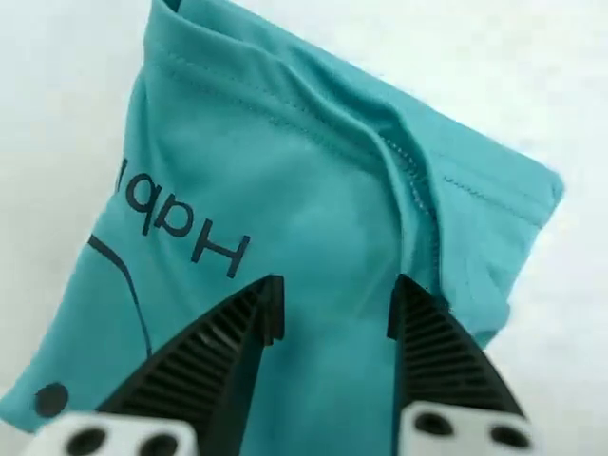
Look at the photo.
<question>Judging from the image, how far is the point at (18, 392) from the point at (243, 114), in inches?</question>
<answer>5.0 inches</answer>
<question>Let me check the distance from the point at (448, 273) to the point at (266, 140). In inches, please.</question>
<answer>3.1 inches</answer>
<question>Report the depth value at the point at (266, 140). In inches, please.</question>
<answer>6.1 inches</answer>
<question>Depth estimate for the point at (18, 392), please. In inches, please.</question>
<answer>5.9 inches</answer>
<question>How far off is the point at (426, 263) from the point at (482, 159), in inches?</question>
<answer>1.7 inches</answer>
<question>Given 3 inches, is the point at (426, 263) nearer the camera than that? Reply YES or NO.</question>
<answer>NO</answer>
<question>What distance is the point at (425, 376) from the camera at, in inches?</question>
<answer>3.5 inches</answer>
